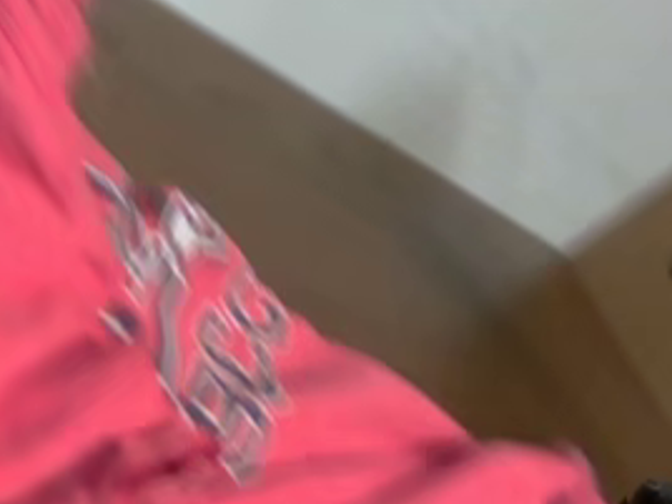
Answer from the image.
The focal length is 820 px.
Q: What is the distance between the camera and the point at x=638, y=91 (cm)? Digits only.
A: 92.0
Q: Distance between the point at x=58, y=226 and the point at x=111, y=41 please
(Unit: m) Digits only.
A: 0.252
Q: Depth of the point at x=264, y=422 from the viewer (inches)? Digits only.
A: 14.3
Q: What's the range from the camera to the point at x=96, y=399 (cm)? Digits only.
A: 28.3
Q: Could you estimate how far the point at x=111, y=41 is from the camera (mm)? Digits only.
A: 525
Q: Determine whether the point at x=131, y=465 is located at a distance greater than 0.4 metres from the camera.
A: no
